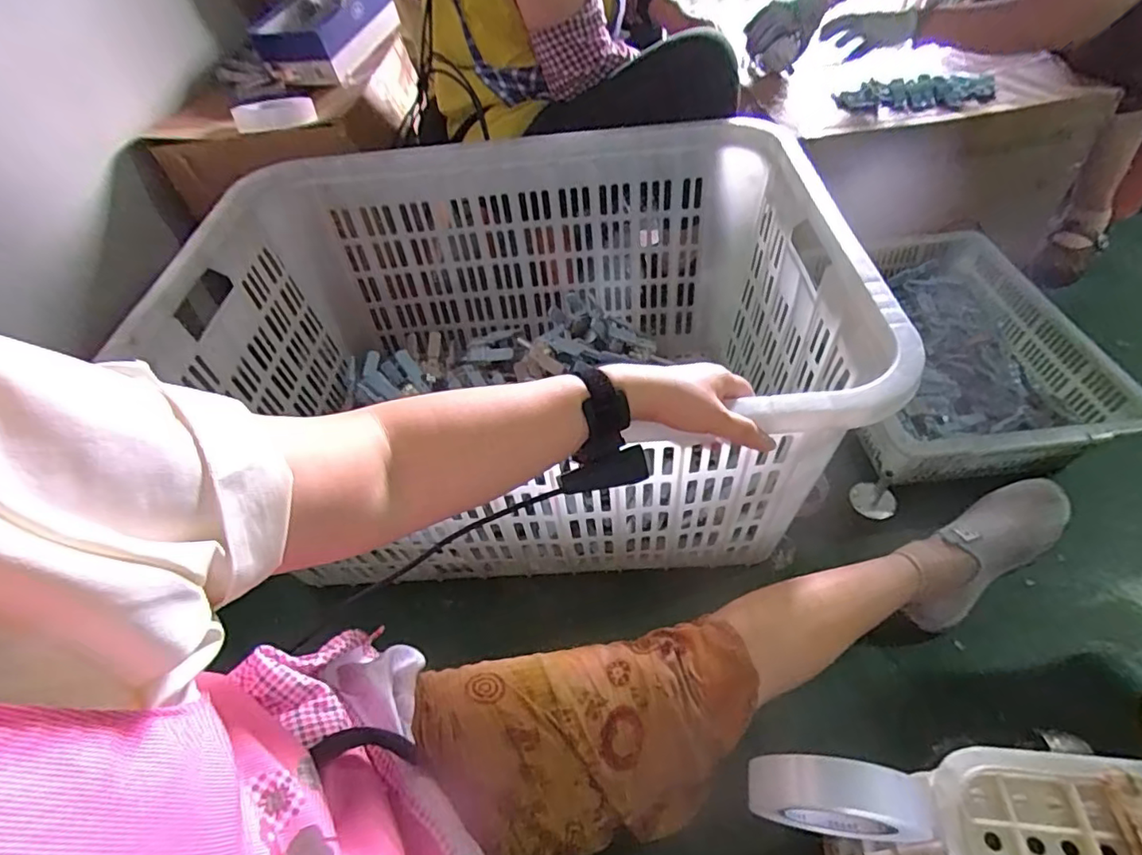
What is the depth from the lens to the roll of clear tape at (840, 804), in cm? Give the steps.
Edge pixels: (747, 786), (934, 809)
True span across the line of sight ≈ 14.2 cm
Apparent span = √((934 − 747)² + (809 − 786)²) = 188 px
Focal length ≈ 560 px
Distance = focal length × true span / apparent span = 560 × 14.2 / 188 = 42.3 cm
